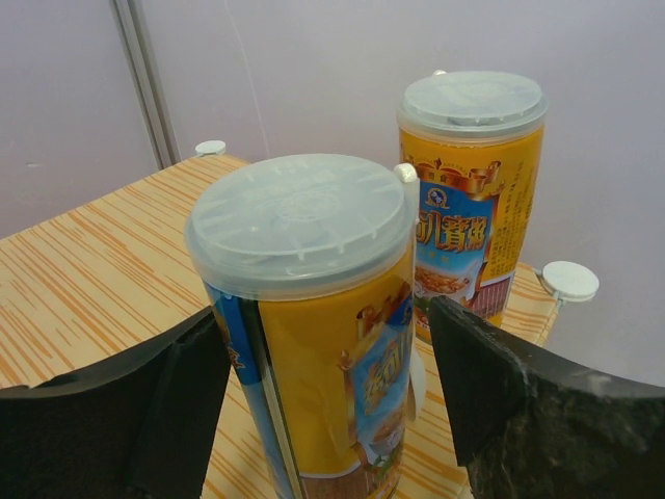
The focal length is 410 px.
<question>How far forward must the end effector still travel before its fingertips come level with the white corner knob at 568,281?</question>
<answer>about 83 millimetres</answer>
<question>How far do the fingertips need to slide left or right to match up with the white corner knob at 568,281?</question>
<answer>right 160 millimetres</answer>
